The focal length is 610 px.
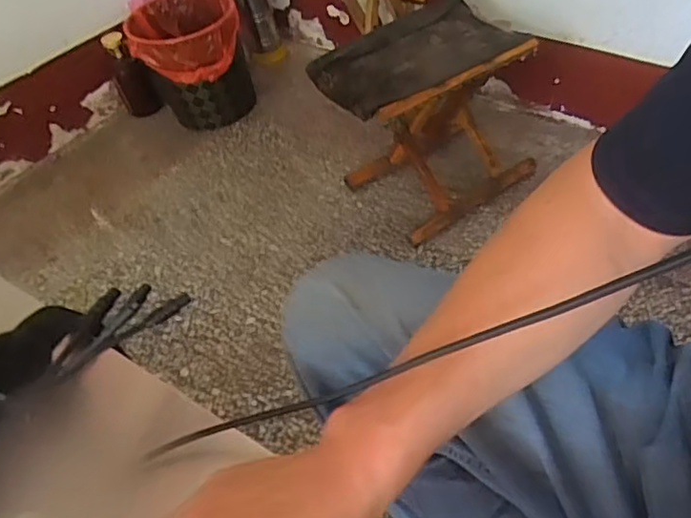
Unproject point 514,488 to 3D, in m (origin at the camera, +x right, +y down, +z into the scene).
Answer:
(0.128, 0.170, 0.465)

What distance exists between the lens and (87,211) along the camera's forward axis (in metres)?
1.34

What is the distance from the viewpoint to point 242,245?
120.3cm

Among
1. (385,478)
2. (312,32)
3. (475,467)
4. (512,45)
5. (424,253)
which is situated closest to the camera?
(385,478)

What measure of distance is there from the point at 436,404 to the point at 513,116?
1080 mm

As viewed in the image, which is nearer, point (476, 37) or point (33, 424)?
point (33, 424)

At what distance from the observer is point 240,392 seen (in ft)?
3.26

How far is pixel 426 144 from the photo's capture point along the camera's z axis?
1191 millimetres

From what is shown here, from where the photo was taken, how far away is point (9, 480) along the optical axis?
0.41 metres

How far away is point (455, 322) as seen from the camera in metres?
0.36

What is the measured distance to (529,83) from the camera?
4.098ft

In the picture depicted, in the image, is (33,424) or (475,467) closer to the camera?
(33,424)

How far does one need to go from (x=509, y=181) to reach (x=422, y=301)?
2.432 ft

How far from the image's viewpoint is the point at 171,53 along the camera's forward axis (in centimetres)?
130.4

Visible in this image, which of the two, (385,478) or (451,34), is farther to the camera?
(451,34)

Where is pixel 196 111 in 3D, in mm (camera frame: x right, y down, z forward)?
(-342, -345, 1438)

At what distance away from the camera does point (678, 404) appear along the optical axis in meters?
0.41

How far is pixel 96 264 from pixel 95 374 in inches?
33.03

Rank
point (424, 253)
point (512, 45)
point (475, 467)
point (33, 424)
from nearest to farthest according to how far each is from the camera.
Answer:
point (33, 424), point (475, 467), point (512, 45), point (424, 253)

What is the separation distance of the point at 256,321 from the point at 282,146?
46.7cm

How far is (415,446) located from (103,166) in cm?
127.5

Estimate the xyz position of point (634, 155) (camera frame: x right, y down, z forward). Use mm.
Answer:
(166, -59, 330)

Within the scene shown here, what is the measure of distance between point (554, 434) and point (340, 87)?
0.69 m
